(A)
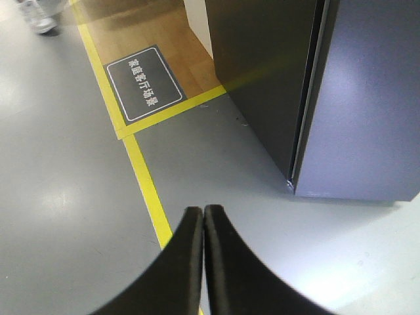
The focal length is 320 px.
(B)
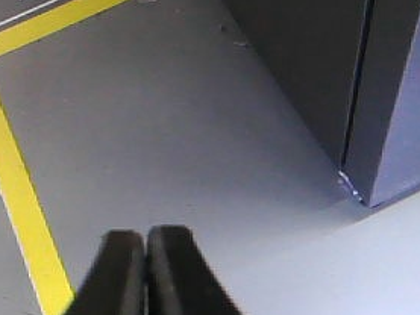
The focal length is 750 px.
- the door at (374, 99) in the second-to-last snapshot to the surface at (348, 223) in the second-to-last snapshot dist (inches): 21
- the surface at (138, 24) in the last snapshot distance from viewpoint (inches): 53
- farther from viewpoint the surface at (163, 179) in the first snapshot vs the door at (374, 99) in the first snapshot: surface at (163, 179) in the first snapshot
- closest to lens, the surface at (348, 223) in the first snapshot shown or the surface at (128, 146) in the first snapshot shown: surface at (348, 223) in the first snapshot shown
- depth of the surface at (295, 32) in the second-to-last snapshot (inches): 26
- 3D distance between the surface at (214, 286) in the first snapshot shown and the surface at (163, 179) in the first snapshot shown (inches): 47
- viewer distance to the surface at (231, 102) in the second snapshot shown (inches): 49
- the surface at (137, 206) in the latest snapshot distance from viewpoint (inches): 47
